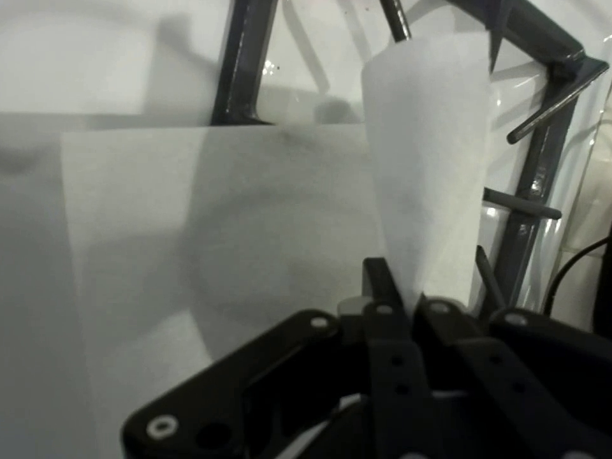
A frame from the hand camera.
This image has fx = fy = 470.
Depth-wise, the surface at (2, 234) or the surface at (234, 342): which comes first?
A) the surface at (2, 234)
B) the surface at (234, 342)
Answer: A) the surface at (2, 234)
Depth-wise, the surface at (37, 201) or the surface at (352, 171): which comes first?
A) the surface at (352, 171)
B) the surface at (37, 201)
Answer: B) the surface at (37, 201)
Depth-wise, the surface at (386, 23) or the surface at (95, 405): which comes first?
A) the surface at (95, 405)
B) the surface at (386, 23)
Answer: A) the surface at (95, 405)
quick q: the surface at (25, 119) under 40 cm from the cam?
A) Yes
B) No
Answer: A) Yes
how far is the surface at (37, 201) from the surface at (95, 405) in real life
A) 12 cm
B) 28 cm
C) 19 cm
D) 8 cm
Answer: D) 8 cm
